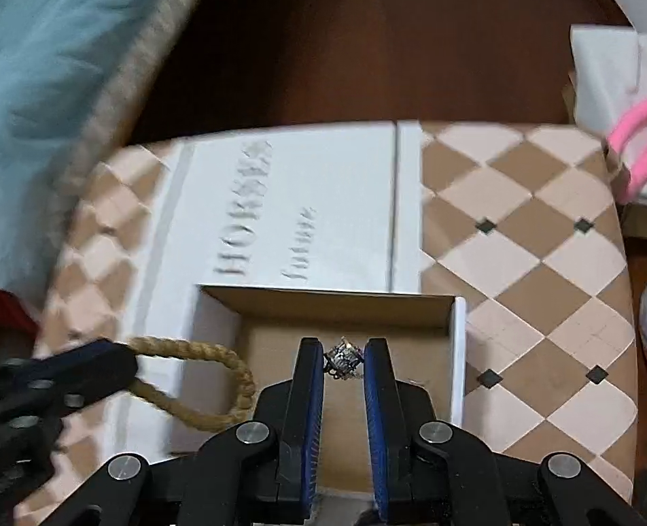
1. Can you tell me which is farther away, point (x=26, y=288) or point (x=403, y=165)?
point (x=26, y=288)
2. what is distance of point (x=184, y=243) to the camera
383 mm
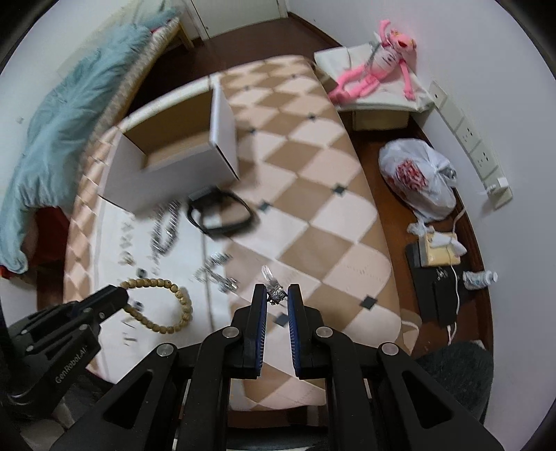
3. Can you tell me which is farther away, point (x=129, y=145) or point (x=340, y=292)?
point (x=129, y=145)
4. what is distance of point (x=305, y=356) to the camera
67 mm
